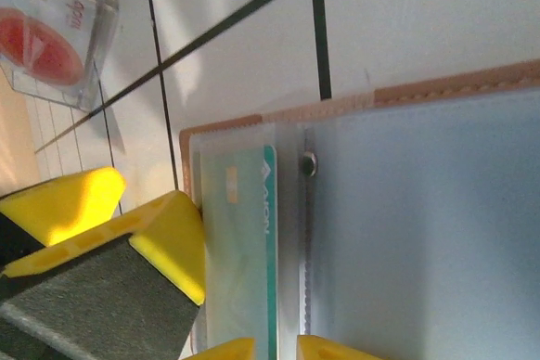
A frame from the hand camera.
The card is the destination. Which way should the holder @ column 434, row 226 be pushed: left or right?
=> left
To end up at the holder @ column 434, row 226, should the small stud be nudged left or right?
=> right
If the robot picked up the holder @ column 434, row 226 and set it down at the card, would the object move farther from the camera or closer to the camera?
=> farther
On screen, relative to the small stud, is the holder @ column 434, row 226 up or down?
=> down
